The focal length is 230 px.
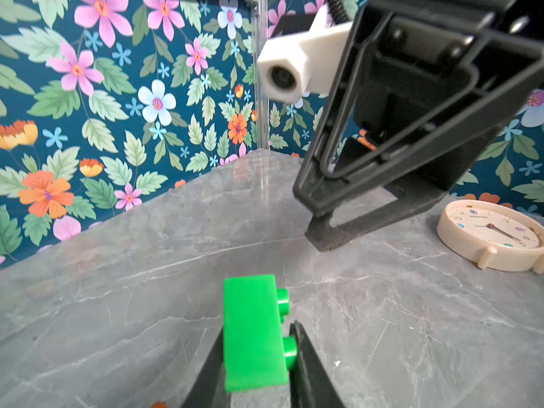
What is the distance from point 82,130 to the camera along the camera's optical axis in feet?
1.341

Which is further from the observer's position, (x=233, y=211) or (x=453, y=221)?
(x=233, y=211)

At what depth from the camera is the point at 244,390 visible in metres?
0.060

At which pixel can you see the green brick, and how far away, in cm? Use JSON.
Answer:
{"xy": [253, 332], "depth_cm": 7.6}

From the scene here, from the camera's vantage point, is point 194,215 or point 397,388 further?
point 194,215

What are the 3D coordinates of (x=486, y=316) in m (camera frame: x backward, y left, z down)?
(-0.283, -0.260, 0.127)

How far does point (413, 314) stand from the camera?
28.4 cm

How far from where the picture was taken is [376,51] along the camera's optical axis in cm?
9.5

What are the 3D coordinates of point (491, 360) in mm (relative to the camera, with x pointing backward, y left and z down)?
(-242, -227, 152)

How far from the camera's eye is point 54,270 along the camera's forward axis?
34.3cm

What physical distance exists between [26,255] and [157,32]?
467mm

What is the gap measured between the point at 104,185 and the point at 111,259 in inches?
7.01

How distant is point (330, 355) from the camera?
244mm

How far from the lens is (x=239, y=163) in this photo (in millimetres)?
690

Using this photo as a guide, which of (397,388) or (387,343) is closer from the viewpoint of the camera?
(397,388)

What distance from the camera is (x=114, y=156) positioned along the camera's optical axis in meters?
0.461

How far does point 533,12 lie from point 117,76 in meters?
0.544

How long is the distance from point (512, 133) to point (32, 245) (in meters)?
0.945
